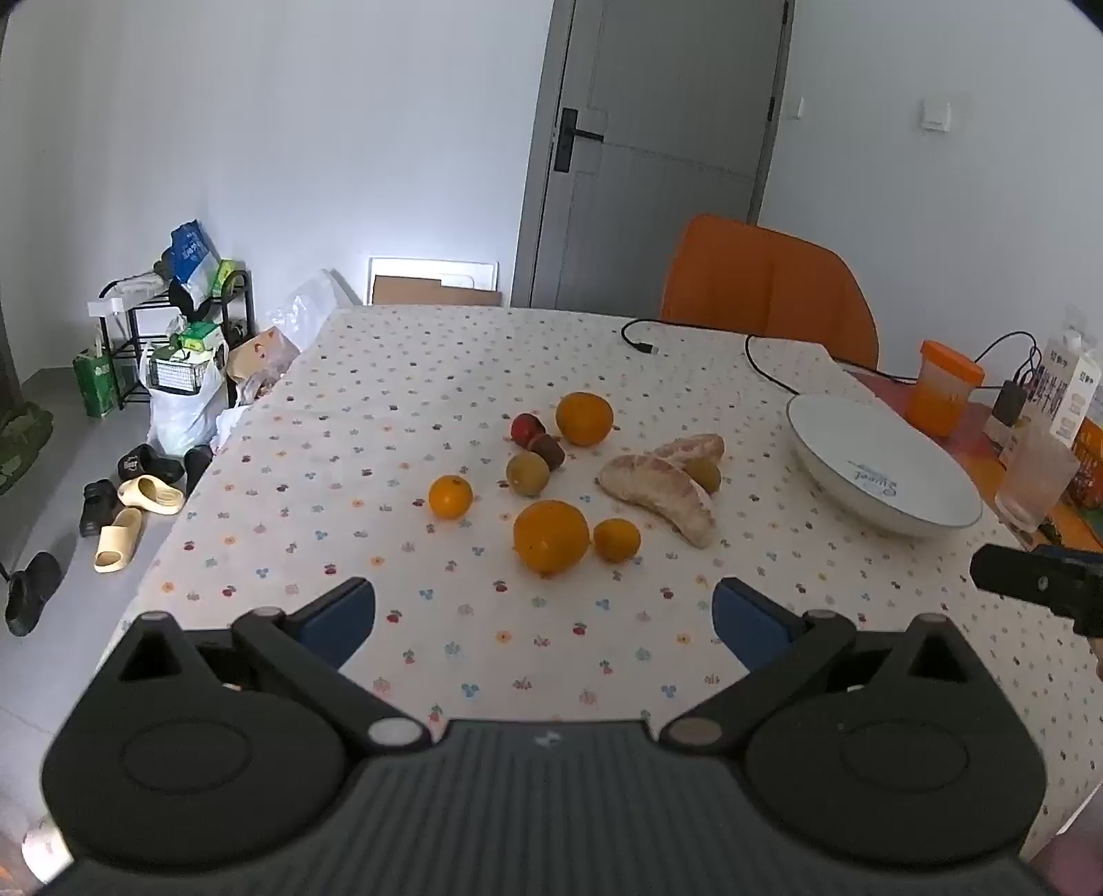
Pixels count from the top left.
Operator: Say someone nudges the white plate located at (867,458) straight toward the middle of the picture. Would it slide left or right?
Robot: left
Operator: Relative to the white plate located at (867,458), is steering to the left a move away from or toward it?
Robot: away from
